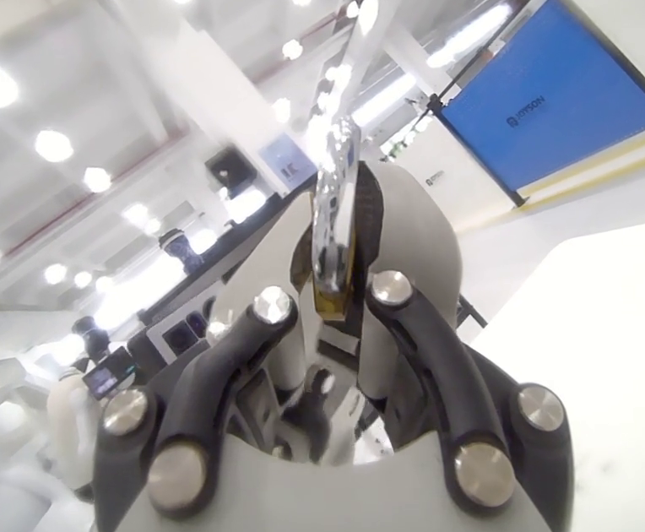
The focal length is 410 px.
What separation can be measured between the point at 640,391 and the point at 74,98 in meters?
4.662

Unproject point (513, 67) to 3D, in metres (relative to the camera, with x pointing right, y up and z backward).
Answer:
(1.282, 1.317, -2.494)

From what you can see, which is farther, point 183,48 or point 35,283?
point 35,283

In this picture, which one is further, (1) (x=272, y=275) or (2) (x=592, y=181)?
(2) (x=592, y=181)

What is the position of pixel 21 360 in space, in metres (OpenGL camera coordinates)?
(-4.349, -1.353, -6.150)

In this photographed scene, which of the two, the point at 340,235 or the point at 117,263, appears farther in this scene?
the point at 117,263

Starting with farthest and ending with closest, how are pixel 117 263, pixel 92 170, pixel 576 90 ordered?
pixel 117 263 > pixel 92 170 > pixel 576 90

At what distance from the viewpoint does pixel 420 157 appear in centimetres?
409.7

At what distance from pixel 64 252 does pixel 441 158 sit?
17.292 feet

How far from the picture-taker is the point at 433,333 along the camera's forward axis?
0.079 meters

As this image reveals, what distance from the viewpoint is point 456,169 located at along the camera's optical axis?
12.292ft

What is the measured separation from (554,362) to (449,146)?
136.24 inches

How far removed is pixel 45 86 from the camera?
11.215 feet

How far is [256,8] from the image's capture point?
423.6cm

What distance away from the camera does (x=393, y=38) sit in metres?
5.680

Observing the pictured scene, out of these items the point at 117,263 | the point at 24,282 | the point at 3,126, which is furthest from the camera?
the point at 117,263

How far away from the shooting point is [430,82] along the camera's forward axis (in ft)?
18.343

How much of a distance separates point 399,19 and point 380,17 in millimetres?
690

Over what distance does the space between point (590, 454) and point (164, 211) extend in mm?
6774

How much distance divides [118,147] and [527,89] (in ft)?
14.821

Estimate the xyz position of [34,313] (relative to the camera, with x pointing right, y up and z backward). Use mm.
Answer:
(-4292, -705, -6263)

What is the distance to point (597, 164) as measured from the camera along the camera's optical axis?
2.625 m

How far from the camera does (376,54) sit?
5882mm
